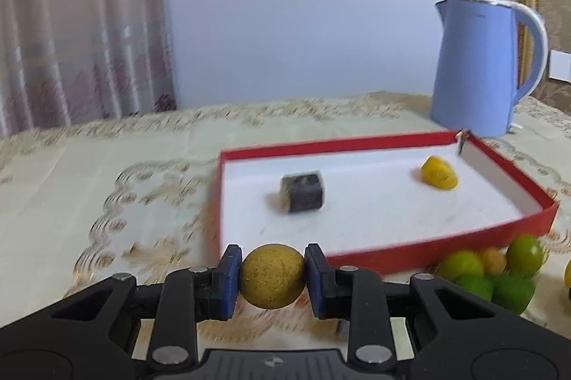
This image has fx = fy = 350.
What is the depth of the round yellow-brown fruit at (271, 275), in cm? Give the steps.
Physical size ≈ 2.6 cm
Endpoints: (271, 244), (273, 310)
Apparent size = √((273 - 271)² + (310 - 244)²) = 66 px
Distance from the camera = focal length × physical size / apparent size = 350 × 2.6 / 66 = 13.8 cm
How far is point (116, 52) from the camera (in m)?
1.094
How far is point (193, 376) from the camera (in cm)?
5.5
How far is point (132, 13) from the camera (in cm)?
111.5
